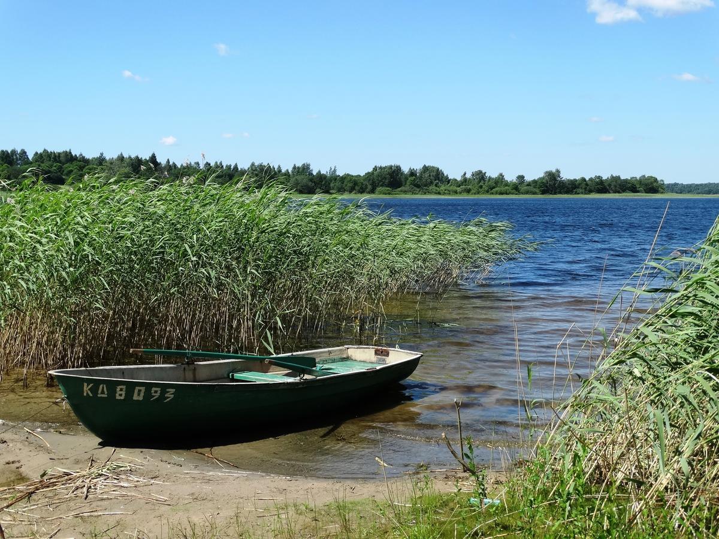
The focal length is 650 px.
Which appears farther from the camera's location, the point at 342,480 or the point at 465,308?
the point at 465,308

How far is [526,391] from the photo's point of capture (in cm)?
998

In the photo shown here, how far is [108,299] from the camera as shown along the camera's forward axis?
9195 millimetres

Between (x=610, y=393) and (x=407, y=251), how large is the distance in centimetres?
1102

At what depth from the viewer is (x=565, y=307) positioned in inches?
706

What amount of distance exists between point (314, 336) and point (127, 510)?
7871mm

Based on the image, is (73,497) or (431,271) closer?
(73,497)

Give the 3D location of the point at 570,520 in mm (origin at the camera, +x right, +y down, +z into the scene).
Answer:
(1244, 1476, 3850)

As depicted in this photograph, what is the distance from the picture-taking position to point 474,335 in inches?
557

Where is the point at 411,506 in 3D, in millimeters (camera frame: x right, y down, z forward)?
(394, 1805, 4969)

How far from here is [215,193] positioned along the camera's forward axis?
426 inches

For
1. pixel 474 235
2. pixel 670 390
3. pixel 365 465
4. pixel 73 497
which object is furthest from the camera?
pixel 474 235

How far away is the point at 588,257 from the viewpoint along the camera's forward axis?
98.8 feet

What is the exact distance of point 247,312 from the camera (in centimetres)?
1010

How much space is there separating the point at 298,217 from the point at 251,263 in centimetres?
166

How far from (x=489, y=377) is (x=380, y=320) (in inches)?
127

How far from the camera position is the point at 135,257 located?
9.32m

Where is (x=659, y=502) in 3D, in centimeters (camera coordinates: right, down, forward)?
(192, 149, 418)

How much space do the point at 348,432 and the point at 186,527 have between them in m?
3.49

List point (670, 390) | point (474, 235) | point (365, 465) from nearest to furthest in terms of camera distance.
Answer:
1. point (670, 390)
2. point (365, 465)
3. point (474, 235)

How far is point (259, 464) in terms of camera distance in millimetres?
6953

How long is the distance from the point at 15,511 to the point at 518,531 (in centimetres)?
381
